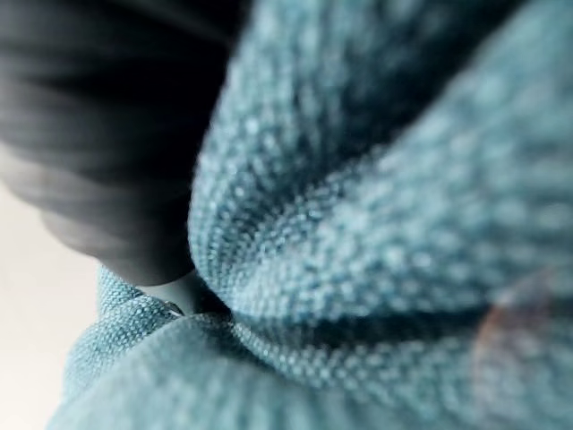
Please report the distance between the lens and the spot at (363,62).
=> 4.2 cm
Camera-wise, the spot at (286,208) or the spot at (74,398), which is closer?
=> the spot at (286,208)
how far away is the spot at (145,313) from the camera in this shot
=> 8.7 cm
